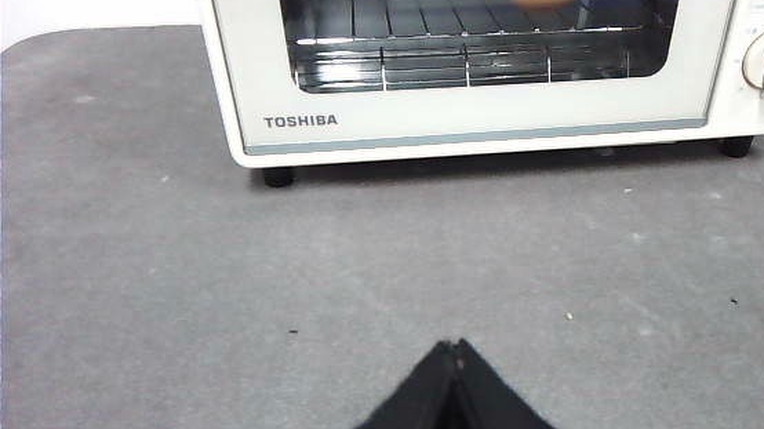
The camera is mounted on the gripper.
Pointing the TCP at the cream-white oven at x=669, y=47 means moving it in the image up.
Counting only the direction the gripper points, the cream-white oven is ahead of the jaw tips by 284mm.
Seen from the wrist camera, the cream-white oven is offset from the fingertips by 128mm right.
